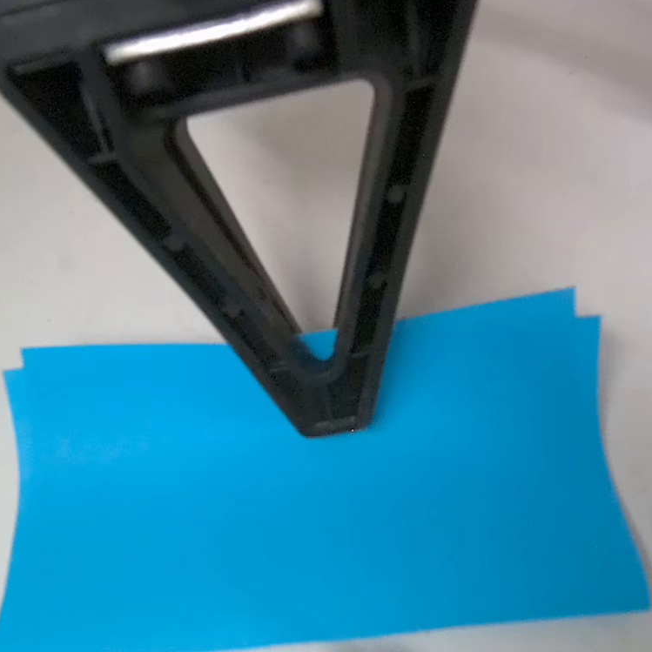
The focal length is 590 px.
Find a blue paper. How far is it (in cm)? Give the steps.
Position in the image: (205, 530)
Edge pixels: (19, 507), (602, 450)
Span in pixels = √((602 − 19)² + (507 − 450)²) = 586 px
Actual span ≈ 12.2 cm
Depth = focal length × actual span / span in pixels = 590 × 12.2 / 586 = 12.3 cm
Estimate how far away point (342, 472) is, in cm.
12.3
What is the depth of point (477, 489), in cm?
11.9
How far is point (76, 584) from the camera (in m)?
0.115
